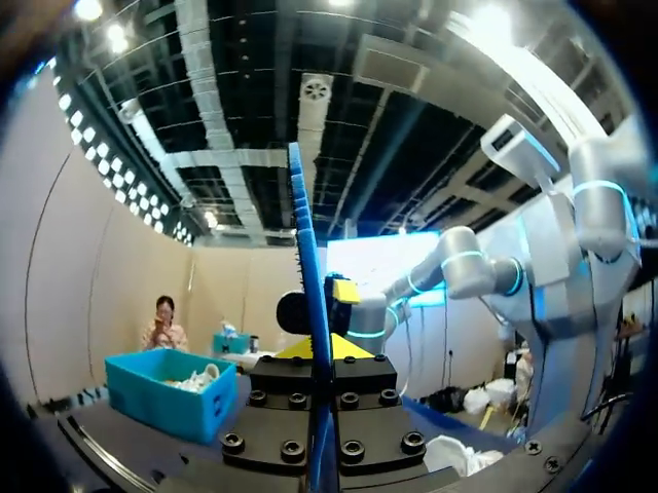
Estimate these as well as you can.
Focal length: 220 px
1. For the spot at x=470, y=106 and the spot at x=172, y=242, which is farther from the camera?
the spot at x=470, y=106
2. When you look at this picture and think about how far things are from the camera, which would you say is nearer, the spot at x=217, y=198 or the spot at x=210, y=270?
the spot at x=210, y=270
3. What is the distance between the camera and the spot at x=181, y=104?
about 324 centimetres
